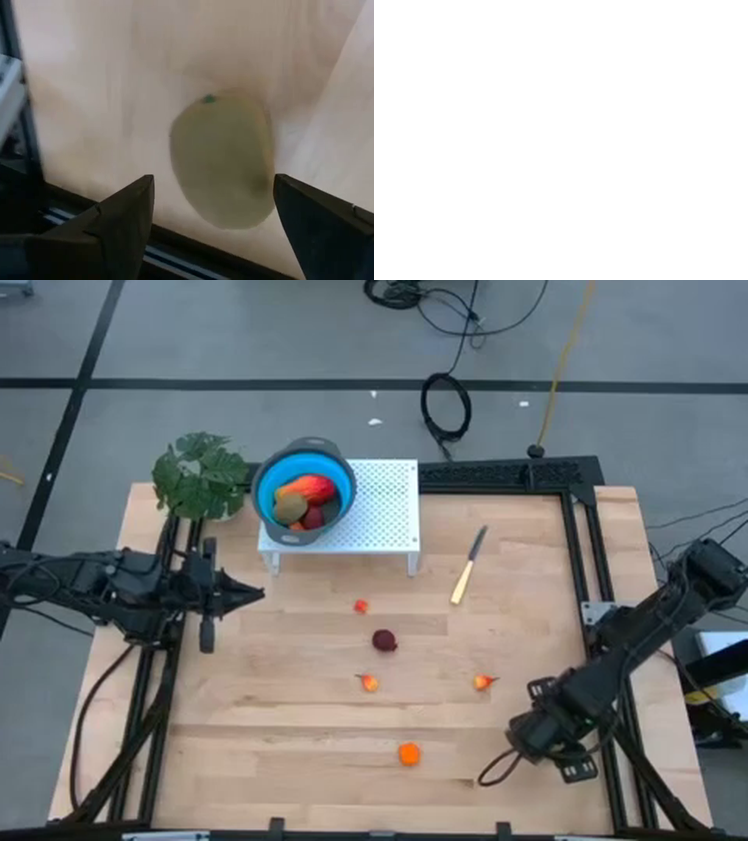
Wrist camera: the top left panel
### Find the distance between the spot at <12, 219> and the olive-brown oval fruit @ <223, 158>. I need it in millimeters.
185 mm

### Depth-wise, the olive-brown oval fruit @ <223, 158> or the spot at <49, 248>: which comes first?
the spot at <49, 248>

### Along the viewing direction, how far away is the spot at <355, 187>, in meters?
0.136 m

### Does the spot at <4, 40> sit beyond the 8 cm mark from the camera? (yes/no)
yes

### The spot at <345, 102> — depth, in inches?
4.7 in

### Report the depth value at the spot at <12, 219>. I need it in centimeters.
20.1 cm

